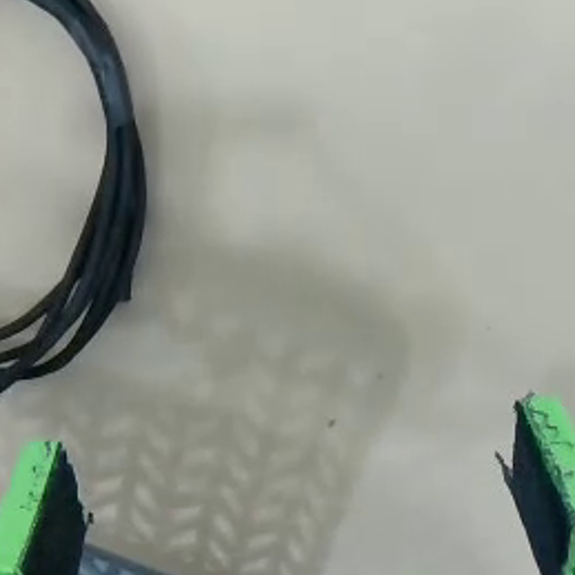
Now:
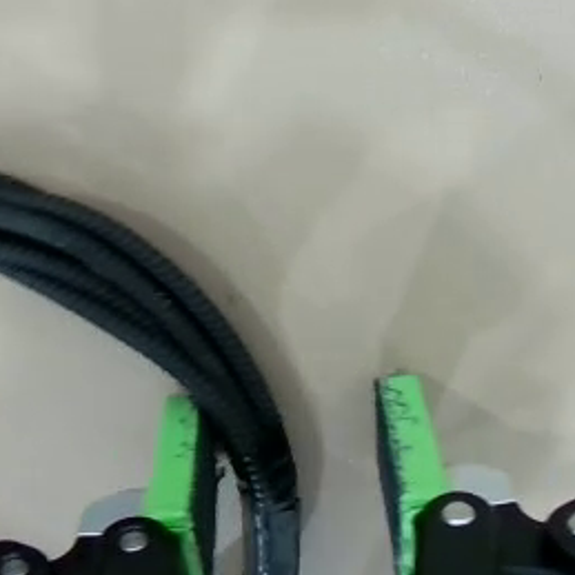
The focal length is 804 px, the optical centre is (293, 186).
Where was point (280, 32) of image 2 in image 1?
out of view
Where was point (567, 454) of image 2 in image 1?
[328, 42]
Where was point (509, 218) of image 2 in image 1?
out of view
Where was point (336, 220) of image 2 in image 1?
out of view
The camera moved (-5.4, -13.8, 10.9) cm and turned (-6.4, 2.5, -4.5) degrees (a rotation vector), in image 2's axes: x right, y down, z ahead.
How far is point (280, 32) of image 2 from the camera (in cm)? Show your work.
Match in image 1: out of view, so can't triangulate
Depth: about 14.0 cm
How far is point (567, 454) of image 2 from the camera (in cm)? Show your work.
Match in image 1: (328, 42)
Lens distortion: too large to triangulate
Depth: about 16.1 cm
